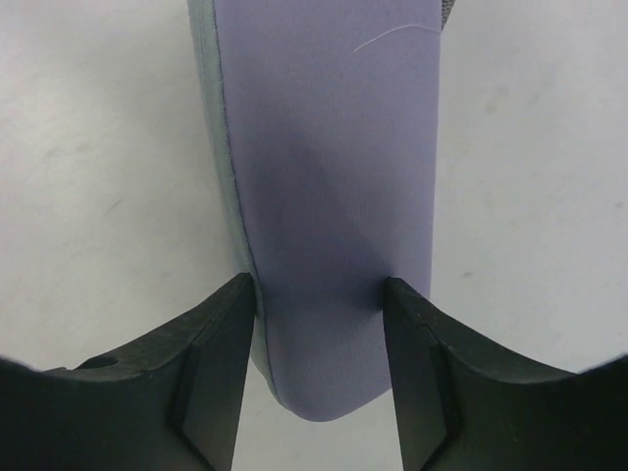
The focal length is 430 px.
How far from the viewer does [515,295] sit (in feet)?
0.787

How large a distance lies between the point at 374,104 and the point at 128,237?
112 millimetres

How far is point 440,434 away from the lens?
3.04 inches

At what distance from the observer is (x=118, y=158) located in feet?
0.534

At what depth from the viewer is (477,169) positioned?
7.88 inches

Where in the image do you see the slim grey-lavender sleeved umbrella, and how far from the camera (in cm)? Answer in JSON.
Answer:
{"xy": [335, 167], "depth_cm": 13.9}

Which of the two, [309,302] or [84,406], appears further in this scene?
[309,302]

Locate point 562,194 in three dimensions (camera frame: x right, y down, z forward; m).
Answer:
(0.130, -0.021, 0.218)

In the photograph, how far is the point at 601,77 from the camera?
19.4 centimetres

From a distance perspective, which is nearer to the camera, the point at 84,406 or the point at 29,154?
the point at 84,406

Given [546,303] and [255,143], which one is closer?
[255,143]

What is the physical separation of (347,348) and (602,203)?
0.170 metres

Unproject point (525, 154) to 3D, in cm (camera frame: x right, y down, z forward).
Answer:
(10.3, -3.9, 20.3)

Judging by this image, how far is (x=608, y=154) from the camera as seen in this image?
214 millimetres

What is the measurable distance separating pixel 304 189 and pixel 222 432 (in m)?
0.075

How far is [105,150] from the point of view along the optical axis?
0.527 feet

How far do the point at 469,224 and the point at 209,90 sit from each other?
0.455 ft

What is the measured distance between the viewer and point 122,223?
173 millimetres
